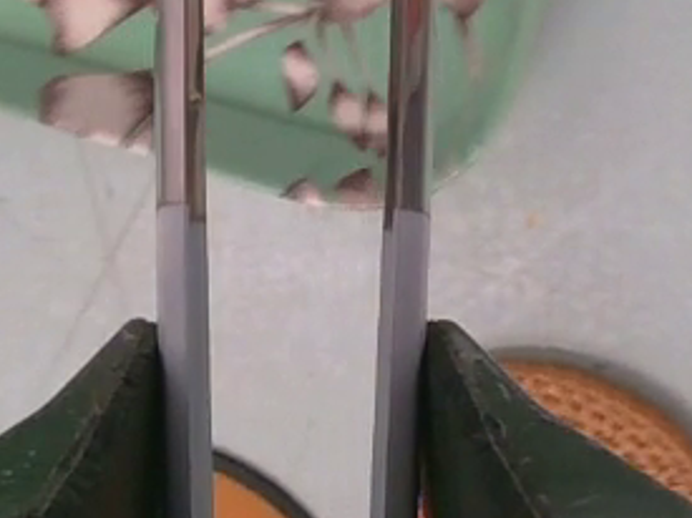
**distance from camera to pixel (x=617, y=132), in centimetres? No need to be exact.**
25 cm

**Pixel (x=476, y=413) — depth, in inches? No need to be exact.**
4 in

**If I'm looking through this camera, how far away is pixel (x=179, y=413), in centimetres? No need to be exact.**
13 cm

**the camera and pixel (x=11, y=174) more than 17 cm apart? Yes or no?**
Yes

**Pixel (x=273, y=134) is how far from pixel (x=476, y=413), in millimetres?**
178 mm

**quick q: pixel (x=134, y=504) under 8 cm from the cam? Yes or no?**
No

